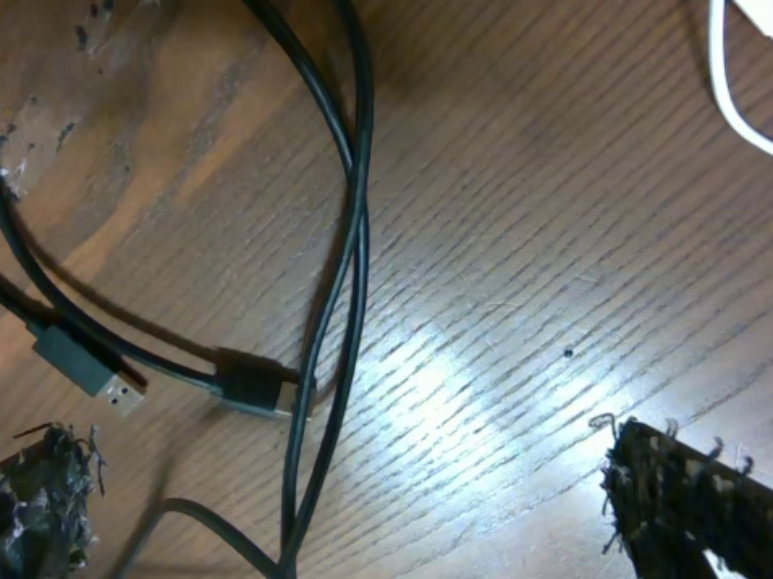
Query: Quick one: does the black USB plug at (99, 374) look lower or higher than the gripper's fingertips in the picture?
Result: higher
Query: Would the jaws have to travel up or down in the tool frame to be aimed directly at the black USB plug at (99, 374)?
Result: down
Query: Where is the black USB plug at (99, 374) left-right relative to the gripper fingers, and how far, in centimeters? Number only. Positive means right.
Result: -8
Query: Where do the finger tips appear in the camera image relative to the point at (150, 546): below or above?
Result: above
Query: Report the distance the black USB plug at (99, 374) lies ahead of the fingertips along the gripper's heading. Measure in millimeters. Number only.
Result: 76
